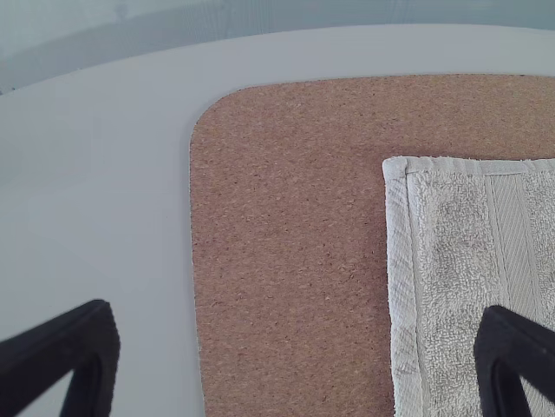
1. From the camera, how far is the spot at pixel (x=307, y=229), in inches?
9.7 inches
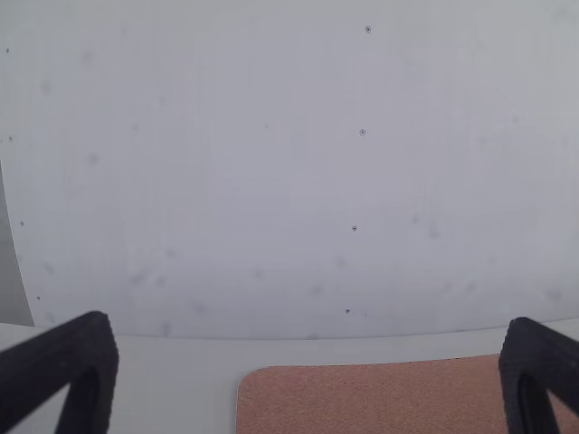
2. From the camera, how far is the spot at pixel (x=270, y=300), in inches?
31.8 inches
